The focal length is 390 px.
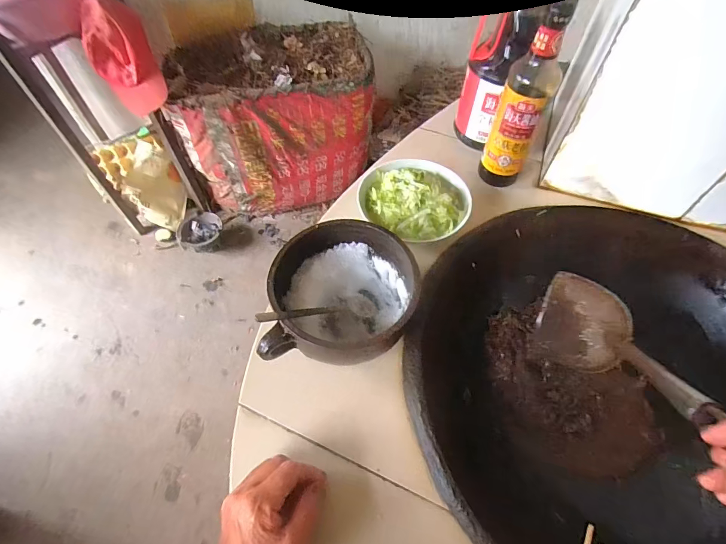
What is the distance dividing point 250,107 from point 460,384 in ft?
3.485

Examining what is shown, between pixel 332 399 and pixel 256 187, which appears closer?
pixel 332 399

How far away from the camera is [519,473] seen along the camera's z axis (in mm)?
479

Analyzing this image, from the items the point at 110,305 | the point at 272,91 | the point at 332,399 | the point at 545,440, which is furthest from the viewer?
the point at 110,305

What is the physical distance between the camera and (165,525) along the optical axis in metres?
1.023

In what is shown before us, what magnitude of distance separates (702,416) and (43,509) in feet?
4.783

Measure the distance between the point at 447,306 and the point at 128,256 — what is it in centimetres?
138.4

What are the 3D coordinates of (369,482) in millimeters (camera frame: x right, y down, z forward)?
(6, 209, 384)

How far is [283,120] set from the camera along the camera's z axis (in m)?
1.257

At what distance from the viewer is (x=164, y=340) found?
130.0 centimetres

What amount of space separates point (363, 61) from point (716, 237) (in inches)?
42.86

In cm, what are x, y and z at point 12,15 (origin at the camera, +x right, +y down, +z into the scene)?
(-93.0, -68.2, 102.7)

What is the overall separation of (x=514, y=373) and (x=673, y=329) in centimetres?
24.8

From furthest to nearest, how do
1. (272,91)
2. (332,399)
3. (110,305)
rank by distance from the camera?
(110,305) → (272,91) → (332,399)

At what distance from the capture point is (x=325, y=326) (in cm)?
46.8

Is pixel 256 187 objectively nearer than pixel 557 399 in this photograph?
No

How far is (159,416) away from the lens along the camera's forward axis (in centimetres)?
116.9

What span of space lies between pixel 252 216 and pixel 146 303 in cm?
51.0

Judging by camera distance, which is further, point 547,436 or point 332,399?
point 547,436

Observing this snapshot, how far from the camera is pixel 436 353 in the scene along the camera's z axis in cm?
50.9

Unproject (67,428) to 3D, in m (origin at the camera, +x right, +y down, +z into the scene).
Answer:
(-0.879, 0.467, 1.150)

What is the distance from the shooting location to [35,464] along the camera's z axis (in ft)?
3.608

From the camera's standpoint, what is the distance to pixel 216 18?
4.285 feet
